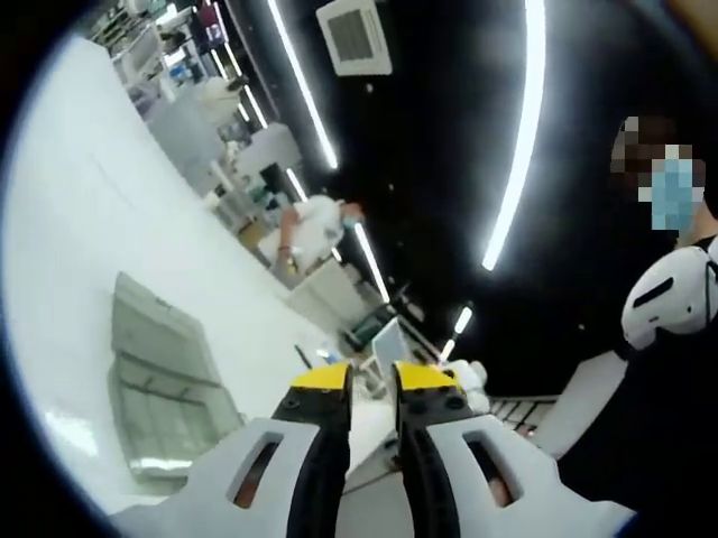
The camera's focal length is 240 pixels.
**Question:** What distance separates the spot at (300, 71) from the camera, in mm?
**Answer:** The camera is 2623 mm from the spot at (300, 71).

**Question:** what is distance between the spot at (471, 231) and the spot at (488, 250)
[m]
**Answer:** ~0.620 m

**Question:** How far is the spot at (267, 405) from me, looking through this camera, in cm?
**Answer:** Around 35.3 cm.

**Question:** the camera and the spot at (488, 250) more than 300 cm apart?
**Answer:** Nope

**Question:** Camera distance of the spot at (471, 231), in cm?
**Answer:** The camera is 290.5 cm from the spot at (471, 231).

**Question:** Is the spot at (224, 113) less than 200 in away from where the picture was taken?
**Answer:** Yep

